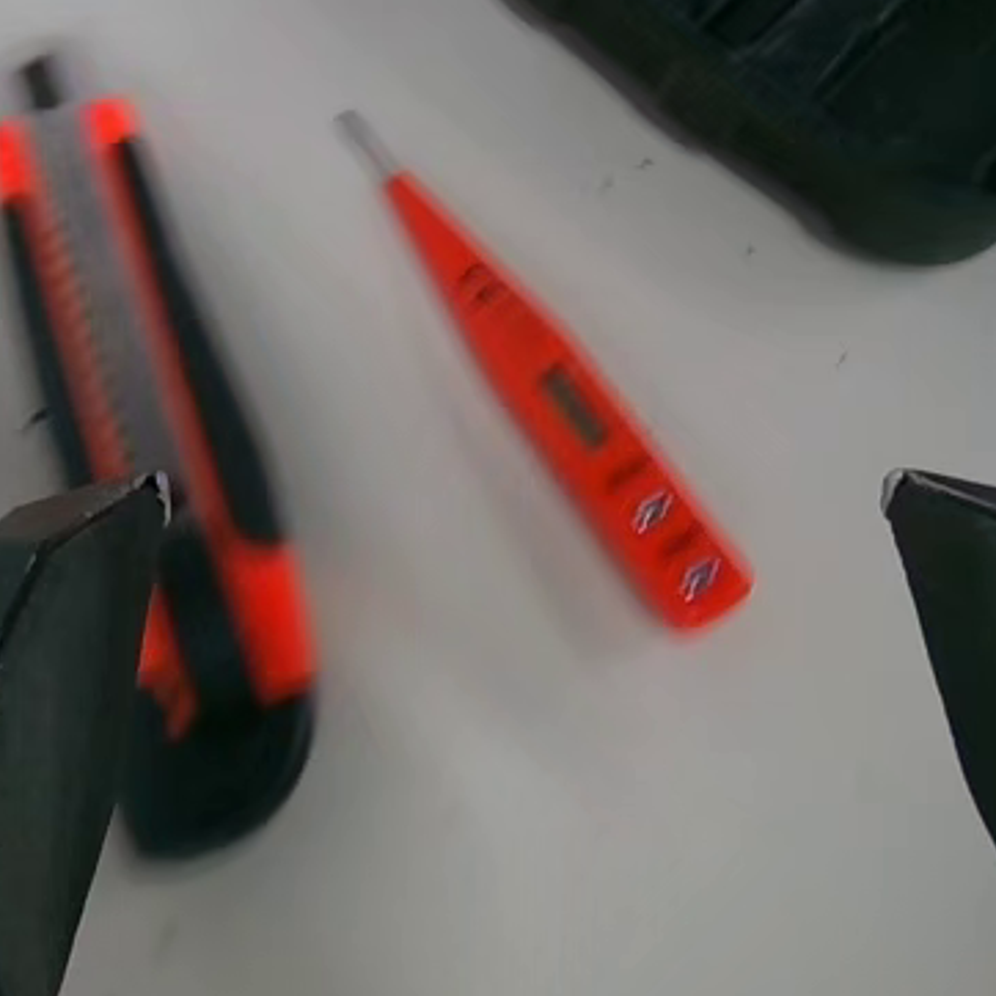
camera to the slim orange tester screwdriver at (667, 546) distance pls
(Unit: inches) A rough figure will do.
7
